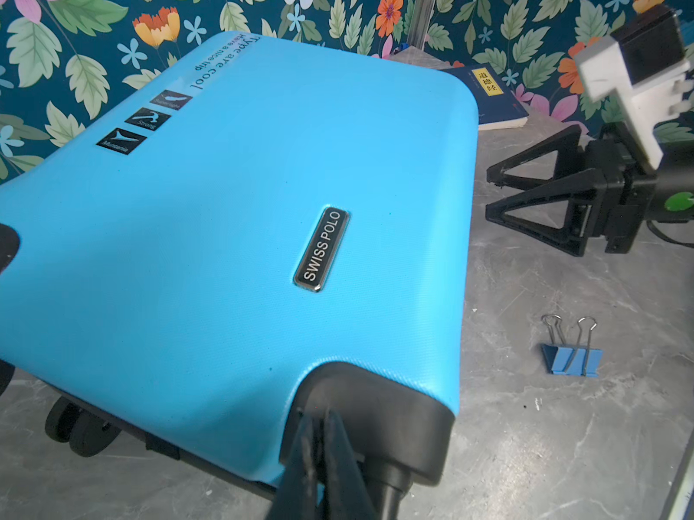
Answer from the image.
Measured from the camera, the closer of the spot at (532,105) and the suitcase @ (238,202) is the suitcase @ (238,202).
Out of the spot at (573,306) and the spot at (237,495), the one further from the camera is the spot at (573,306).
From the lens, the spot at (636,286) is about 43.6 centimetres away.
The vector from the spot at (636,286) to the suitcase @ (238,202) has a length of 54.0 centimetres.
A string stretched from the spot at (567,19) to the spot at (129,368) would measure 81.7 centimetres.
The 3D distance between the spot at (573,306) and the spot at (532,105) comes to 48.3 centimetres.
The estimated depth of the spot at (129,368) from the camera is 10.1 centimetres.
